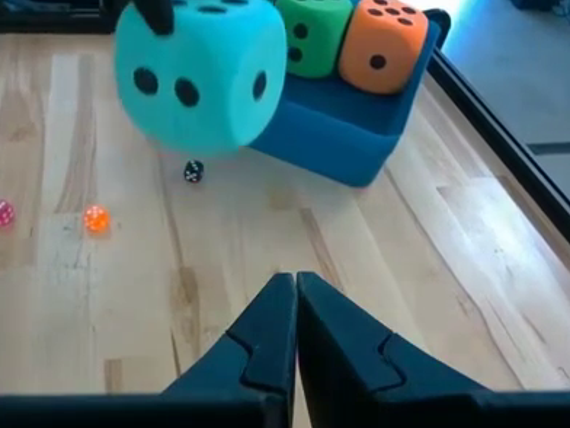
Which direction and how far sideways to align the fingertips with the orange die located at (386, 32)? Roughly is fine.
right 119 millimetres

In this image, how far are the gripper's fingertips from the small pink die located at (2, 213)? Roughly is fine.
319 millimetres

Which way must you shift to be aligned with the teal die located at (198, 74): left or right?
left

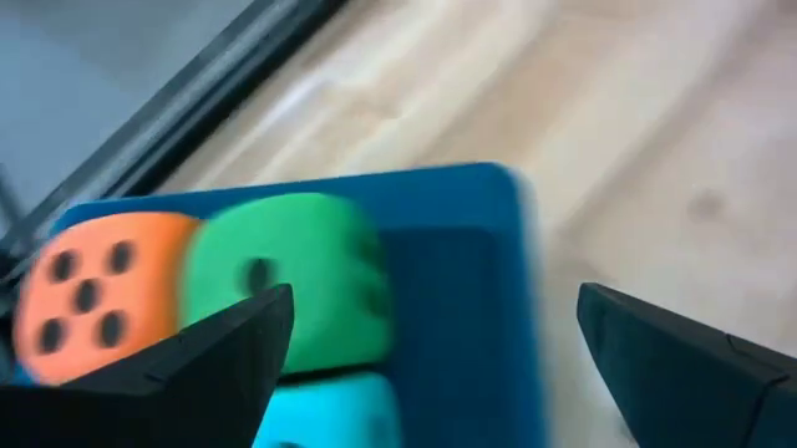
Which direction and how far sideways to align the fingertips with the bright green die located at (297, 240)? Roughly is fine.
left 55 millimetres

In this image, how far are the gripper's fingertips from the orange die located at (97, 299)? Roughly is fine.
167 millimetres

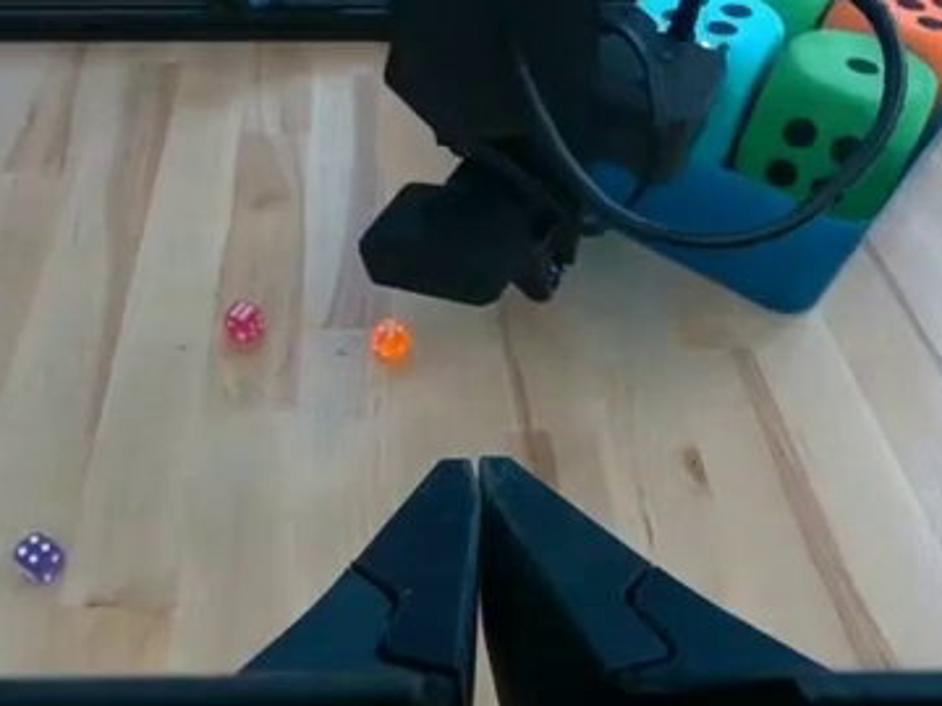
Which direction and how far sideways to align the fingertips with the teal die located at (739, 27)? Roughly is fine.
right 164 millimetres

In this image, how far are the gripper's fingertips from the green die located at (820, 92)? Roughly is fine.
402 millimetres

